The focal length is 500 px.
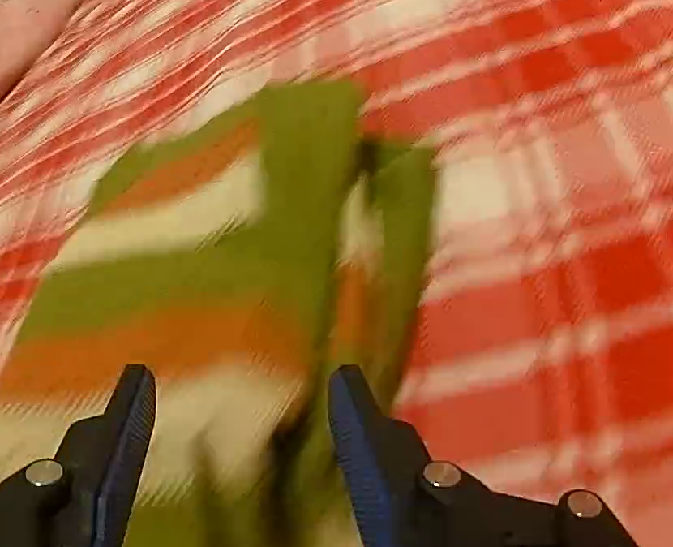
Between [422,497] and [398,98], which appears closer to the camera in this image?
[422,497]

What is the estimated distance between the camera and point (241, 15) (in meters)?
0.454

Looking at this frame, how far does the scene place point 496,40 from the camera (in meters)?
0.262

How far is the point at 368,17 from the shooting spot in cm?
32.5

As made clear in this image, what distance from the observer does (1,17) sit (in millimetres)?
995

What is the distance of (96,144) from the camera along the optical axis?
452 mm

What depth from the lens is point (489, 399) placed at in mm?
169

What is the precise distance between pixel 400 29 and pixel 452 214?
0.516 feet

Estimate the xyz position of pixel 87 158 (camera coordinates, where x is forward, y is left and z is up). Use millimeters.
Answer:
(446, 247, 115)

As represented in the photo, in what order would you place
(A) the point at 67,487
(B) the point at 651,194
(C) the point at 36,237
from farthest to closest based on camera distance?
(C) the point at 36,237 > (B) the point at 651,194 > (A) the point at 67,487

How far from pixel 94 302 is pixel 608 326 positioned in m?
0.231

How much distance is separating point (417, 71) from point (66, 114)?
0.491 meters

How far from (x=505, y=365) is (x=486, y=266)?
4.4cm

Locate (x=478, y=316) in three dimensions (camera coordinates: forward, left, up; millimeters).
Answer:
(189, -56, -17)

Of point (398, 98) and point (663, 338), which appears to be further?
point (398, 98)

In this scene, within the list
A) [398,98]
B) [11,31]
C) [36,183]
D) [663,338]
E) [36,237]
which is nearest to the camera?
[663,338]

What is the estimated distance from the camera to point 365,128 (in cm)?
27.0

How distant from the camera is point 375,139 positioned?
245mm

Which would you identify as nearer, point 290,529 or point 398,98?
point 290,529

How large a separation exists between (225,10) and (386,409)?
484mm

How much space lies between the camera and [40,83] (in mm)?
763

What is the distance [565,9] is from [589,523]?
0.932ft

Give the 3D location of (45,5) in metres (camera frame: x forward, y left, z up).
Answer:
(1.016, 0.746, 0.718)
